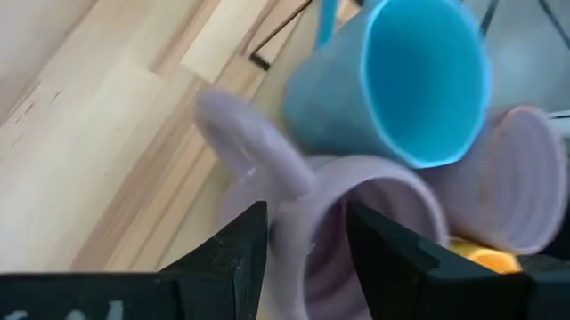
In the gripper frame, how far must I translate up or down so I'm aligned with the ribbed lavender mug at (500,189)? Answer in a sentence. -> Shift 0.8 inches down.
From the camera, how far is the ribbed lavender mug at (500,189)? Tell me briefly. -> Close to 6.7 inches.
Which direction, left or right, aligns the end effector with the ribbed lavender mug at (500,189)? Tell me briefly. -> Right, as far as I can tell.
